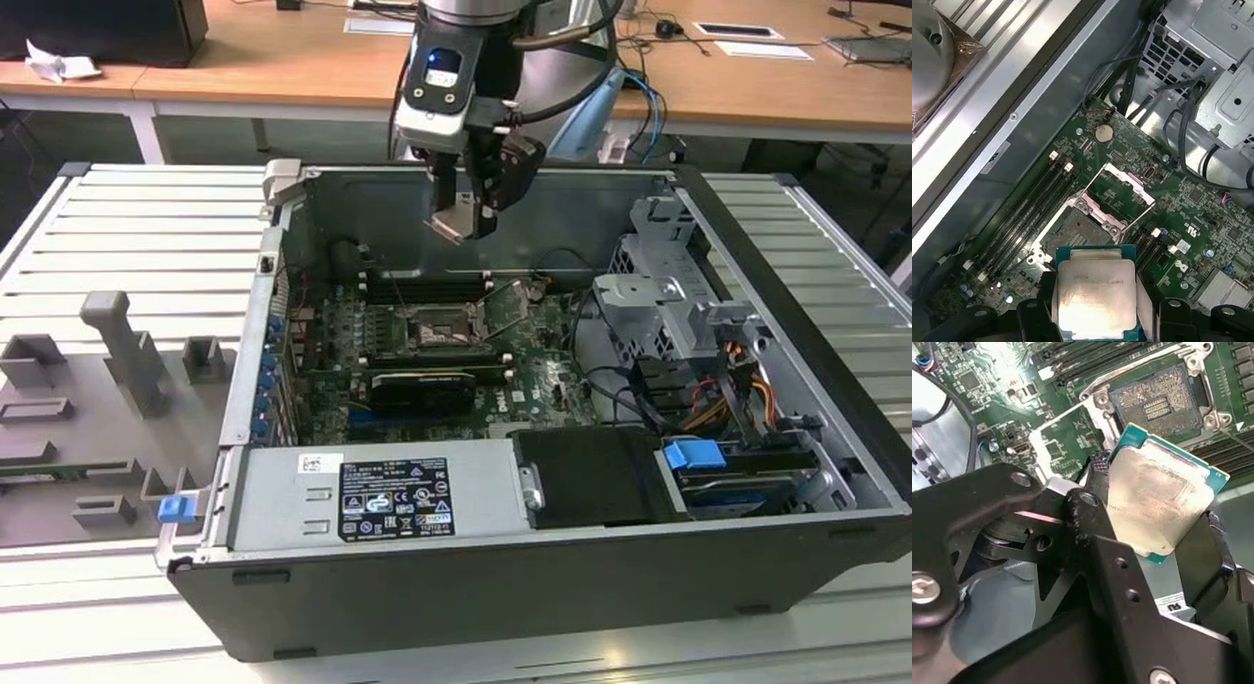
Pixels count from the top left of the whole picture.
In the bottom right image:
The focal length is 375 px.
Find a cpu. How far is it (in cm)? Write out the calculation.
Pixel: (1160, 502)
Opposite edges: (1108, 473), (1194, 520)
Apparent size = √((1194 - 1108)² + (520 - 473)²) = 98 px
Actual size ≈ 4.0 cm
Depth = focal length · actual size / apparent size = 375 · 4.0 / 98 = 15.3 cm
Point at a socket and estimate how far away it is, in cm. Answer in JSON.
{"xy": [1156, 399], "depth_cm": 27.8}
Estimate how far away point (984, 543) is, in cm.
9.9
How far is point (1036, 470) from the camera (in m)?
0.32
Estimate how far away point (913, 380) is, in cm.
28.9
